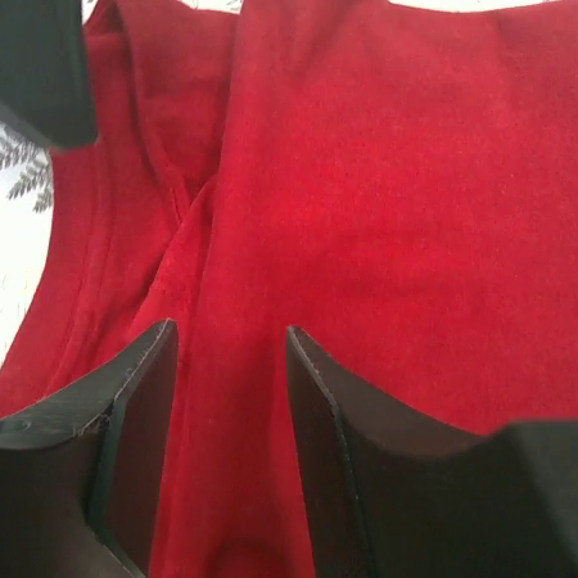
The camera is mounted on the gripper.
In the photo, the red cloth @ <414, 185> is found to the right of the gripper.
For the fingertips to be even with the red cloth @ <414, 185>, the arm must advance 2.3 inches.
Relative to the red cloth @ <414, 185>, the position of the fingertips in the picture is lower.
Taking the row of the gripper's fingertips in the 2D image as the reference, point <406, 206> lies above it.
